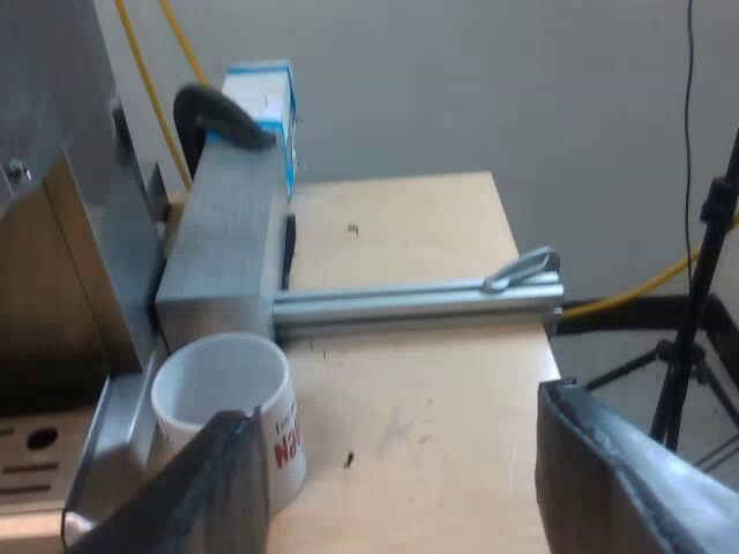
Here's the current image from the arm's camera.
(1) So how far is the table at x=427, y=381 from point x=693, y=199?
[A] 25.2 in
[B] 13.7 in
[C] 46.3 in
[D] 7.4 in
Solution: [C]
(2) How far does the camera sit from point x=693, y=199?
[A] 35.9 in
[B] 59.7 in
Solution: [B]
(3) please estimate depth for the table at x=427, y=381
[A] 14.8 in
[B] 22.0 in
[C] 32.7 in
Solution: [B]
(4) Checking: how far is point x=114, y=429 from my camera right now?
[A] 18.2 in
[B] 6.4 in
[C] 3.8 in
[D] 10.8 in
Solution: [A]
